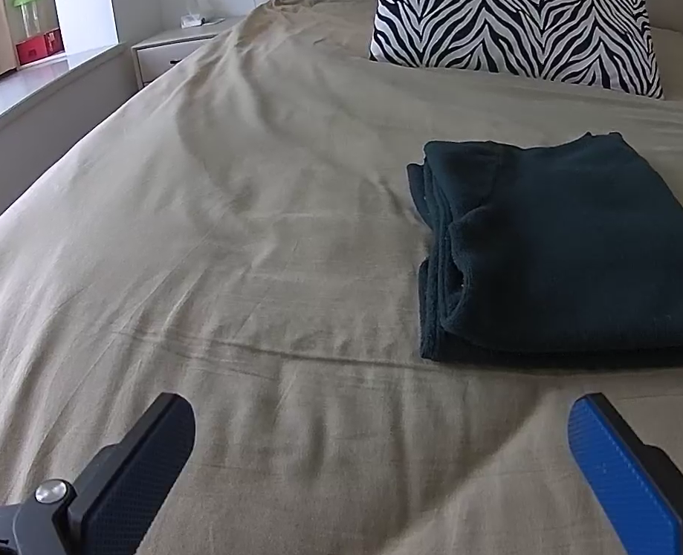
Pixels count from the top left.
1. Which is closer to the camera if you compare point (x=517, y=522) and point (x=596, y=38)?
point (x=517, y=522)
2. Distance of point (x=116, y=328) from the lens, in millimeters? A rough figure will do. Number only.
292
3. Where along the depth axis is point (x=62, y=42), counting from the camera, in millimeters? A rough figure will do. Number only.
1691
